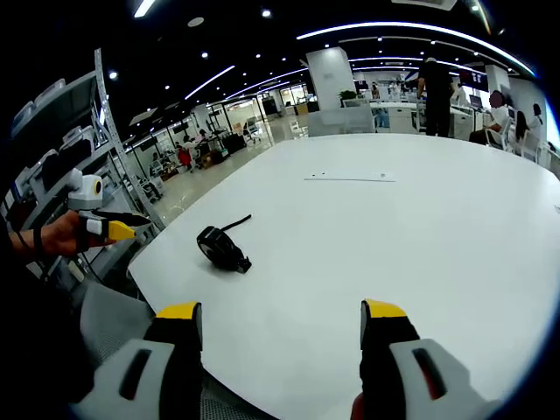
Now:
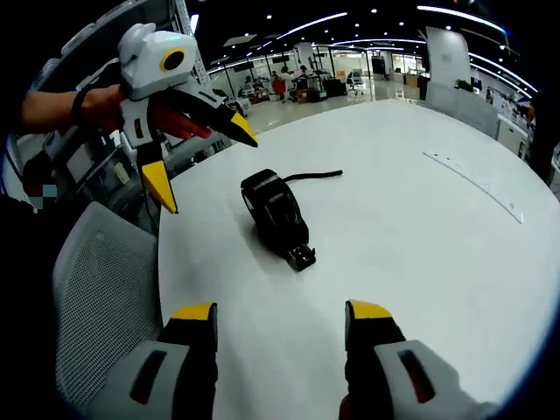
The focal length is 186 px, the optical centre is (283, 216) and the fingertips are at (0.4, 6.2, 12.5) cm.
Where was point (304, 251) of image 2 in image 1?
[243, 261]
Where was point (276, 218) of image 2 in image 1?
[223, 248]
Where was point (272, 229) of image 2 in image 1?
[223, 256]
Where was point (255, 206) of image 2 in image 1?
[210, 246]
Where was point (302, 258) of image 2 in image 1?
[243, 264]
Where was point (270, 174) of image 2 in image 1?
[211, 228]
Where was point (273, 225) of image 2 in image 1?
[223, 253]
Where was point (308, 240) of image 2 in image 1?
[243, 256]
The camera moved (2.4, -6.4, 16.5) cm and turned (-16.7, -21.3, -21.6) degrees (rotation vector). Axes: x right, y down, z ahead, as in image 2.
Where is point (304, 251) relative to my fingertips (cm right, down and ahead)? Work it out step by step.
Match in image 1: (243, 261)
Lens distortion: small
Without the rotation = (243, 261) rotated by (16.7, 21.3, 21.6) degrees = (309, 202)
Disparity in y = 202 - 251 = -49 px
Pixels from centre = 202 - 216 = -14 px
Depth = (focal length * move down - pixels from centre * move ahead) / disparity = (186 * (-6.4) - (-14) * 16.5) / (-49) = (-1190.4 - (-231)) / (-49) = -959.4 / (-49) = 19.6 cm
Right of the camera = (x - centre x) * depth / focal length = (304 - 283) * 19.6 / 186 = 2.2 cm
Down from the camera = (y - centre y) * depth / focal length = (251 - 216) * 19.6 / 186 = 3.7 cm
Offset = (right, down, depth) - fingertips = (2.2, 3.7, 19.6) - (0.4, 6.2, 12.5) = (1.8, -2.5, 7.1) cm
If I closed now, would that point be between the fingertips? no
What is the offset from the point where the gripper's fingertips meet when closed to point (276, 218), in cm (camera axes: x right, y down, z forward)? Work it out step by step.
Match in image 1: (223, 248)
Lens distortion: small
Without the rotation = (223, 248) rotated by (16.7, 21.3, 21.6) degrees = (296, 183)
Disparity in y = 183 - 218 = -35 px
Pixels from centre = 183 - 216 = -33 px
Depth = (focal length * move down - pixels from centre * move ahead) / disparity = (186 * (-6.4) - (-33) * 16.5) / (-35) = (-1190.4 - (-544.5)) / (-35) = -645.9 / (-35) = 18.5 cm
Right of the camera = (x - centre x) * depth / focal length = (276 - 283) * 18.5 / 186 = -0.7 cm
Down from the camera = (y - centre y) * depth / focal length = (218 - 216) * 18.5 / 186 = 0.2 cm
Offset = (right, down, depth) - fingertips = (-0.7, 0.2, 18.5) - (0.4, 6.2, 12.5) = (-1.1, -6.0, 6.0) cm
If I closed now, would that point be between the fingertips? no
